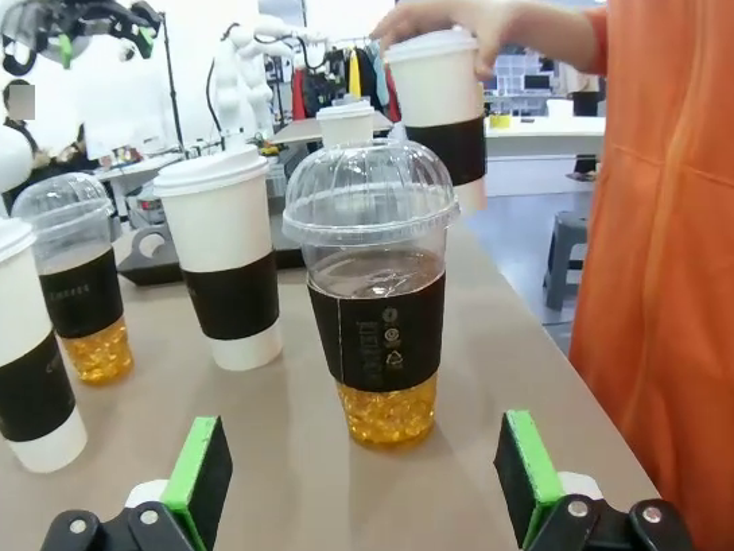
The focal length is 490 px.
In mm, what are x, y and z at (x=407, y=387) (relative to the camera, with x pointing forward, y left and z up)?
(262, -22, -61)

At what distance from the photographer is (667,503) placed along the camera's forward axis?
8.5cm

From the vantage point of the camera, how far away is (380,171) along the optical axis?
22.3 cm

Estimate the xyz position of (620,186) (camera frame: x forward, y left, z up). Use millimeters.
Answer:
(338, -195, 69)

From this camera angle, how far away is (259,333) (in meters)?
0.381

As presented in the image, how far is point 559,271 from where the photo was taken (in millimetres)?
2198

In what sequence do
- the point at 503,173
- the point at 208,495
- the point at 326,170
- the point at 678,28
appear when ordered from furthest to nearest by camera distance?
the point at 503,173 > the point at 678,28 > the point at 326,170 > the point at 208,495

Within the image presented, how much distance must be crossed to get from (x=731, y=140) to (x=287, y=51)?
2507 millimetres

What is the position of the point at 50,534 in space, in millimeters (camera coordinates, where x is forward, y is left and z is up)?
(75, 65, -53)

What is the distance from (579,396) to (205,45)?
8.840 ft

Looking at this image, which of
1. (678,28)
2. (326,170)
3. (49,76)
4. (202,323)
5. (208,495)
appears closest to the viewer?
(208,495)

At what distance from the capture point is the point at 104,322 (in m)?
0.364

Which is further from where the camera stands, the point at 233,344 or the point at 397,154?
the point at 233,344

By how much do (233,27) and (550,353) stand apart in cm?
231.2

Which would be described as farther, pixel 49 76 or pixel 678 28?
pixel 49 76

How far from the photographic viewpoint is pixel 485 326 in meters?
0.416

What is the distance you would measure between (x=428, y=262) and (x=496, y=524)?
0.140 metres

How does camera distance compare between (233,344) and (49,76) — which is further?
(49,76)

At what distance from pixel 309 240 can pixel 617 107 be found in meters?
0.284

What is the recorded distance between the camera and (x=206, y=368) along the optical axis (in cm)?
39.5

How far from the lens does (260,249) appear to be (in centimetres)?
36.1

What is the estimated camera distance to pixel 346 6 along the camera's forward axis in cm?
425.7

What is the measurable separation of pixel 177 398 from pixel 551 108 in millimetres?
2130
